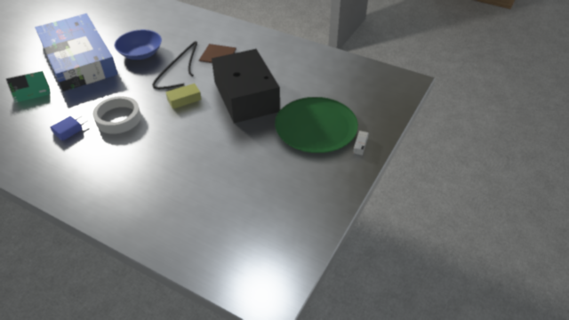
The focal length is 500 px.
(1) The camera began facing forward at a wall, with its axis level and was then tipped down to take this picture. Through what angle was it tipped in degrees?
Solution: 46°
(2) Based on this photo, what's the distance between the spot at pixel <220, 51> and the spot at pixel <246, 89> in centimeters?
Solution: 25.1 cm
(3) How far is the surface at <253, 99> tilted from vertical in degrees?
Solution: 1°
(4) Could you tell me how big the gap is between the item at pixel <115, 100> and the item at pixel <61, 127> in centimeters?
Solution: 1.2 cm
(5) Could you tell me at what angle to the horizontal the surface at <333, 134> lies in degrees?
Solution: 0°
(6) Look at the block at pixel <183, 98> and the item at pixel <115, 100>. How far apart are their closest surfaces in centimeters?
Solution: 6.4 cm
